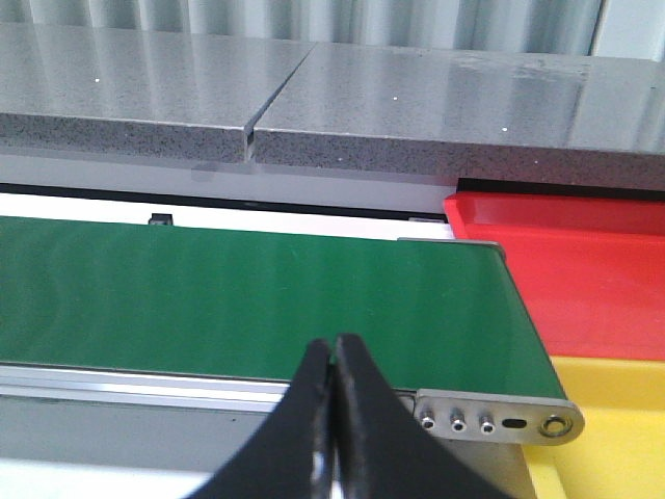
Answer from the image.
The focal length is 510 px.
**Question:** Is the tool tip closer to the green conveyor belt at (160, 298) or the yellow tray at (615, 460)? Answer in JSON.
**Answer:** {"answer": "green conveyor belt"}

